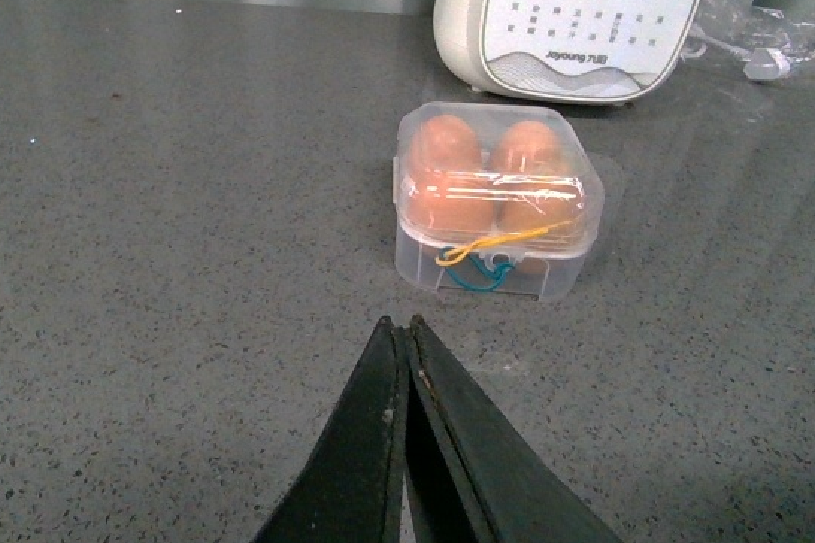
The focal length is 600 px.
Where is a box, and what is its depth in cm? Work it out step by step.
Position in the image: (496, 182)
Opposite edges: (393, 188), (601, 210)
Apparent size = √((601 − 393)² + (210 − 188)²) = 209 px
Physical size ≈ 10.3 cm
Depth = focal length × physical size ÷ apparent size = 600 × 10.3 ÷ 209 = 29.6 cm
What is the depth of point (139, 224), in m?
0.35
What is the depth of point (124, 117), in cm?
46.0
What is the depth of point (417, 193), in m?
0.30
